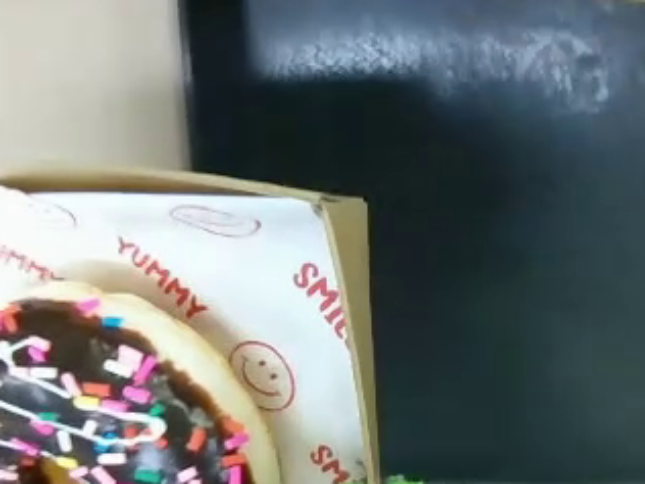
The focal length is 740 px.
how much deeper in the frame is the spot at 605,172 than the box at 348,260
Use cm. Tell me briefly.
The gap is 12.5 cm.
